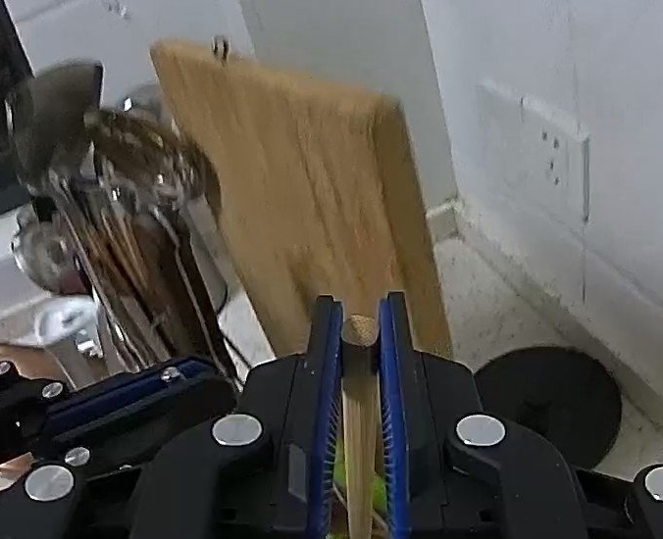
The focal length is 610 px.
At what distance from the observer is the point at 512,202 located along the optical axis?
62.9 cm

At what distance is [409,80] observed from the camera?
0.67 m

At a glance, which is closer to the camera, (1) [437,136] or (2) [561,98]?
(2) [561,98]

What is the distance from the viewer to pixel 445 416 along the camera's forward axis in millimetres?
91

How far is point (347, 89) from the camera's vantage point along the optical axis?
8.09 inches

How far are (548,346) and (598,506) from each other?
1.870ft

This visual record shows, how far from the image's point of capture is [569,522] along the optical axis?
66 mm

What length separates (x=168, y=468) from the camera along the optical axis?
75mm

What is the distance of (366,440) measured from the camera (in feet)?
0.45

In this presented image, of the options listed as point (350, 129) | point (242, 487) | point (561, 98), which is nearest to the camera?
point (242, 487)

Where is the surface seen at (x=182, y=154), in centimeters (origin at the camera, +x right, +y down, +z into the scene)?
(-9.1, -6.8, 35.6)

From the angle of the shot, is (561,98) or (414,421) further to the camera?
(561,98)

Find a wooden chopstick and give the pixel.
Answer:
(358, 456)

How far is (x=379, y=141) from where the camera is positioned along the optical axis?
0.642ft

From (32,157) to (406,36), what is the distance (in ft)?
1.44

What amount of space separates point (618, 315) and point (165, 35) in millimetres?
631

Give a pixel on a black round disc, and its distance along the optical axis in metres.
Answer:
(557, 402), 0.532 metres

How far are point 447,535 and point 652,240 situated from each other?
0.42 m

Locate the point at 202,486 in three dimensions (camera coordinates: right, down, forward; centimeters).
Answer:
(-1.6, 2.8, 7.1)
